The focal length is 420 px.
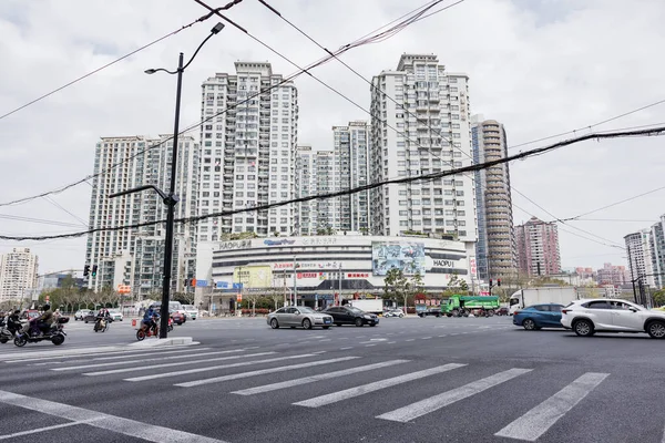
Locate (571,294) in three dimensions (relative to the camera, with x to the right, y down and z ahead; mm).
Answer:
(23796, 7233, 42188)

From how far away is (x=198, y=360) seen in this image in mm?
10602

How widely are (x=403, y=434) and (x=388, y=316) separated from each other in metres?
60.8

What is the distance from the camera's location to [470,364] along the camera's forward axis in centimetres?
928

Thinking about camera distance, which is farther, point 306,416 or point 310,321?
point 310,321

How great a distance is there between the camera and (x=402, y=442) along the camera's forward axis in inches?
158

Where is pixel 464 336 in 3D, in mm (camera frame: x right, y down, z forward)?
(5855, 5071, 18719)

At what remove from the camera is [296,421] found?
15.6 ft

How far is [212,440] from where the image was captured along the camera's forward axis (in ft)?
13.4

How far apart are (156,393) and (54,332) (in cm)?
1360

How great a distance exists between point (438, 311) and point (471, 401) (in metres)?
65.4

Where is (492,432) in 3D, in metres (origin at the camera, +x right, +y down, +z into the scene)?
(1.63, 2.15, 4.32)

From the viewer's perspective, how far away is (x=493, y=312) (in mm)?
67062

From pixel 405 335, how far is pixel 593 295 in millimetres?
70551

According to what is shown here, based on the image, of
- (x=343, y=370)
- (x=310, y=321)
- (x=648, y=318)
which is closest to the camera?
(x=343, y=370)

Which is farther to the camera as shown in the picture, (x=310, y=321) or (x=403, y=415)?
(x=310, y=321)

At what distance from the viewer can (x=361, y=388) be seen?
6645 mm

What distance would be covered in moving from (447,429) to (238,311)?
75.6m

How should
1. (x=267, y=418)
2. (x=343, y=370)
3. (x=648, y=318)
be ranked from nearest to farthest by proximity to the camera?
1. (x=267, y=418)
2. (x=343, y=370)
3. (x=648, y=318)

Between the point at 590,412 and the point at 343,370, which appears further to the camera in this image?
the point at 343,370

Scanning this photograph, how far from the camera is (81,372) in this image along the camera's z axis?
28.8ft

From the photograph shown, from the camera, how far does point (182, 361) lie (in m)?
10.4

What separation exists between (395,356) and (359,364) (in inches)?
81.2
